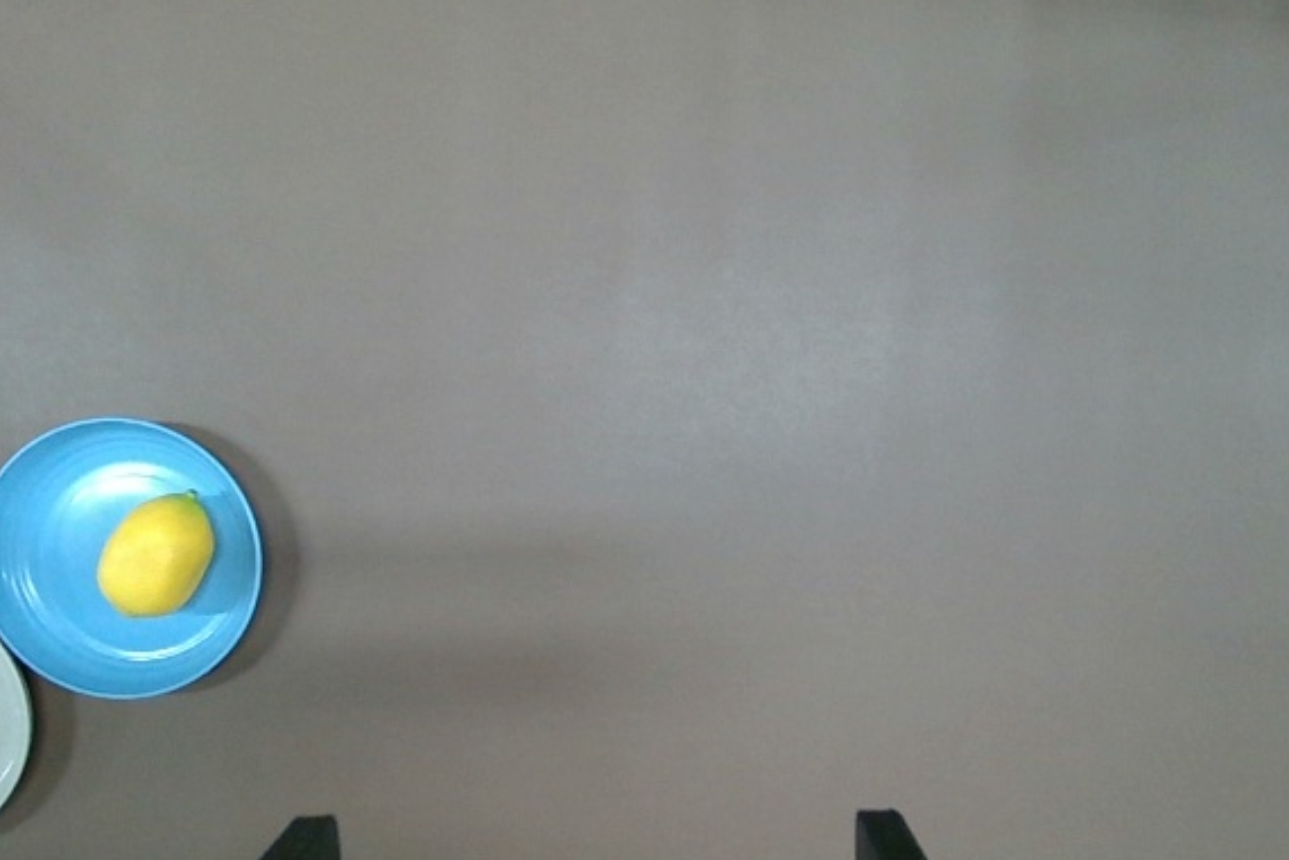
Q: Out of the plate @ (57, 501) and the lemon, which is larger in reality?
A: plate
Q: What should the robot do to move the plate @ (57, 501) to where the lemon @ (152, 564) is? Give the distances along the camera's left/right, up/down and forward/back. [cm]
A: right by 9 / down by 4 / back by 4
